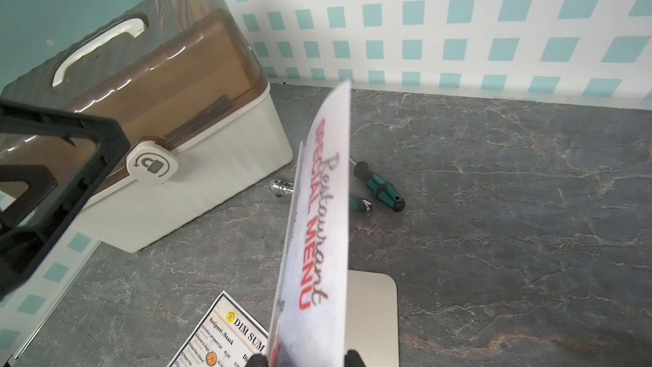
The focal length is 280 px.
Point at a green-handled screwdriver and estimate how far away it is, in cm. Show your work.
Position in the image: (383, 188)
Edges: (356, 162), (402, 209)
Size in the image = √((402 − 356)² + (209 − 162)²) = 66 px
Actual size ≈ 9.2 cm
Distance from the camera = focal length × actual size / size in the image = 280 × 9.2 / 66 = 39.0 cm
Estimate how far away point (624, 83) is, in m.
0.36
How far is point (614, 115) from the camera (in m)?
0.34
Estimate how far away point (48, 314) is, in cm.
48.4
